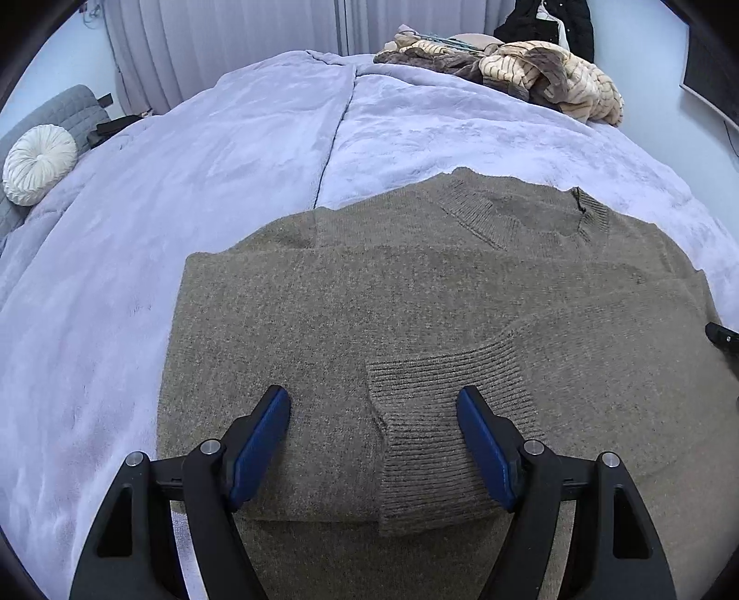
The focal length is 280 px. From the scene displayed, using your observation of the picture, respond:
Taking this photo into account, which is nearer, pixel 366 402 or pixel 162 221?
pixel 366 402

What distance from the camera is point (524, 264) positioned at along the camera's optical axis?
0.15 meters

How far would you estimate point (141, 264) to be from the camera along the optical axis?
0.17 meters

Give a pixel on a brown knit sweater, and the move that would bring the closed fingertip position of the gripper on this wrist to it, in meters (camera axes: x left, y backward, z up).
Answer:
(416, 296), offset (-0.022, -0.008, 0.045)

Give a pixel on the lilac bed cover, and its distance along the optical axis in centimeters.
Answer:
(231, 153), 25.6 centimeters

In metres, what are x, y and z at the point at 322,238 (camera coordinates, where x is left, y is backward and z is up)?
(0.030, -0.166, 0.047)

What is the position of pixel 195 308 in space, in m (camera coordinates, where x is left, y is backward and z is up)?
(0.096, -0.133, 0.004)

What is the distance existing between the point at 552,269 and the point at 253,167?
10.66 inches

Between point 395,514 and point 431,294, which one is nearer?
point 395,514

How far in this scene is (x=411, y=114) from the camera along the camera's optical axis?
1.017 ft

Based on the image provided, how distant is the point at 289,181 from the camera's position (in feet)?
0.72

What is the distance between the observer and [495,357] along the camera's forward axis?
4.84 inches

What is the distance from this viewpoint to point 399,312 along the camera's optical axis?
13.5 centimetres

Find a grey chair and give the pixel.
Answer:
[69,116]

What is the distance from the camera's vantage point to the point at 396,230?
167 millimetres

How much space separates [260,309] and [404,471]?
99 millimetres

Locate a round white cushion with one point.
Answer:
(39, 164)

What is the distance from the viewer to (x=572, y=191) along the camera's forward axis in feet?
0.64

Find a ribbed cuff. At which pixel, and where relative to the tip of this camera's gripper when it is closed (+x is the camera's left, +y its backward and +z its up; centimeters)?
(444, 397), offset (-3.0, 1.7, 0.1)

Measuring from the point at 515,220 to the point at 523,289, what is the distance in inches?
2.31

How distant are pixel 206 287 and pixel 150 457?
99 millimetres

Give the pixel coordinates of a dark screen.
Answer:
(711, 69)

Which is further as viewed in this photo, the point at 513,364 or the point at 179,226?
the point at 179,226
